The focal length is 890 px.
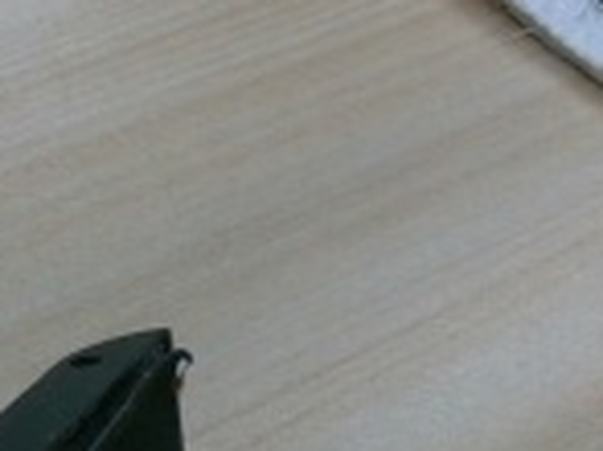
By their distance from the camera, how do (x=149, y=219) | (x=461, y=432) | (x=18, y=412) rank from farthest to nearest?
(x=149, y=219), (x=461, y=432), (x=18, y=412)

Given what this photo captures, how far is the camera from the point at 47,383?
0.278 ft

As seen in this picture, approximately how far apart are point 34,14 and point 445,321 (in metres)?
0.091

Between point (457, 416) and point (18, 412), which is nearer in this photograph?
point (18, 412)

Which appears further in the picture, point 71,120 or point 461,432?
point 71,120

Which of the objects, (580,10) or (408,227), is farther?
(580,10)

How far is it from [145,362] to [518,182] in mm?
78

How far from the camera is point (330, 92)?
0.511 feet

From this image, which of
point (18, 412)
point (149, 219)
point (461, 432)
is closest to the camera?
point (18, 412)

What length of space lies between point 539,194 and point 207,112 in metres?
0.057

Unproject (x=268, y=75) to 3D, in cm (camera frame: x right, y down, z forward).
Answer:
(-0.5, -2.5, 15.8)

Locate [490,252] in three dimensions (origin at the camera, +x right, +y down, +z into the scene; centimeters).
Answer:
(3.0, 0.4, 13.8)

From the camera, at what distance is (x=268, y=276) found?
0.137 m

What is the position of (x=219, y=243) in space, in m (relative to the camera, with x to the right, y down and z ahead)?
(-0.012, 0.003, 0.141)

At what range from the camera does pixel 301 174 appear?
0.147 meters

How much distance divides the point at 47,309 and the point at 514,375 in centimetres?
6.9

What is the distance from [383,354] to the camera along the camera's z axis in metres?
0.129

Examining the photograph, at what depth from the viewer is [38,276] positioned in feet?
0.457

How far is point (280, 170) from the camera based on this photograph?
14.8cm

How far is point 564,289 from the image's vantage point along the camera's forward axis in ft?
0.438

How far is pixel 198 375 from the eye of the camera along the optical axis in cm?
12.9

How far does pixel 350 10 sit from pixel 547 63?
3.7 cm
